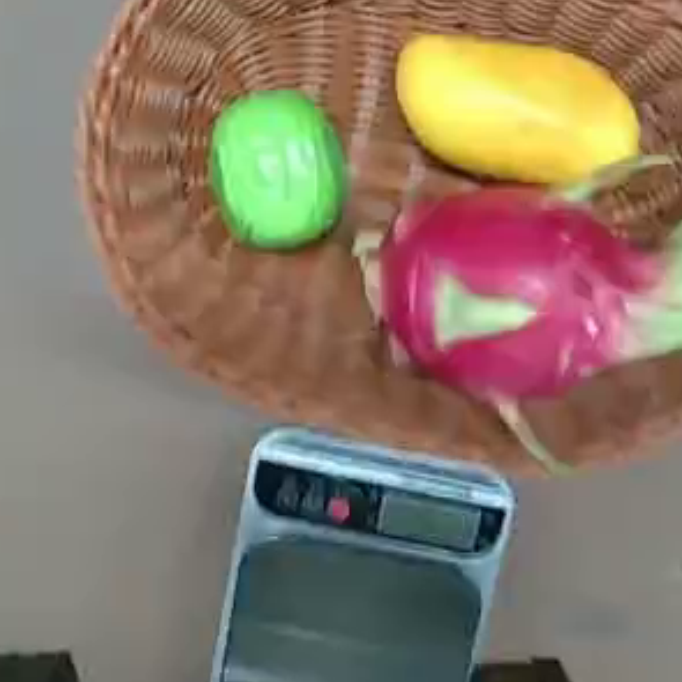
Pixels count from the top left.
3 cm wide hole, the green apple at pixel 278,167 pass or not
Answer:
Nope.
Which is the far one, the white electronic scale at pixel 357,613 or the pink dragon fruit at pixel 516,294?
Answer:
white electronic scale
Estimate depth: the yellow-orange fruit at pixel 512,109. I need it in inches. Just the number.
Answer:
16.1
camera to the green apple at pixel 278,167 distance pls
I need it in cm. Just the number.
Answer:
40.7
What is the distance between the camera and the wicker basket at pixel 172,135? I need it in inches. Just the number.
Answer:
18.4
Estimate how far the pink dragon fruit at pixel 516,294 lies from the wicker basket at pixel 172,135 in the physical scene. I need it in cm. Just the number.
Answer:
21.0
